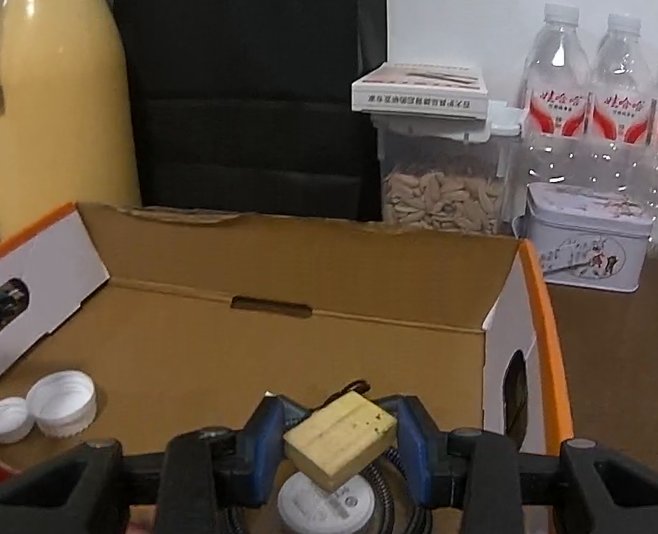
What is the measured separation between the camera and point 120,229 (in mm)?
365

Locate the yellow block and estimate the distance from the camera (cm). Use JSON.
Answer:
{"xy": [340, 437], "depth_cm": 13.3}

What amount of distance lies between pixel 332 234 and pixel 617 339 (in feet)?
0.69

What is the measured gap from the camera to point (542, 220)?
1.251 ft

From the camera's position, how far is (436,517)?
202 millimetres

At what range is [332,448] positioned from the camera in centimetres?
12.9

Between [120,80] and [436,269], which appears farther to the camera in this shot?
[120,80]

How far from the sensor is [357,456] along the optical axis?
0.423ft

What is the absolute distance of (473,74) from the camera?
1.406ft

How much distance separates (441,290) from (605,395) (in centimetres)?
12.2

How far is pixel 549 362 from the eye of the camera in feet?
0.62

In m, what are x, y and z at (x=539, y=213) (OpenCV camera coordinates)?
(0.163, -0.042, 0.382)

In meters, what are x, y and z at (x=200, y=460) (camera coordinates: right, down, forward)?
(-0.022, 0.033, 0.083)

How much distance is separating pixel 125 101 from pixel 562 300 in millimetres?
389

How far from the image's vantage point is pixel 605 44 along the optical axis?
1.329ft

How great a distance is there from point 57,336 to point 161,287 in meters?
0.09

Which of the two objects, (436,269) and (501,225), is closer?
(436,269)

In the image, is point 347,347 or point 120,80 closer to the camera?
point 347,347
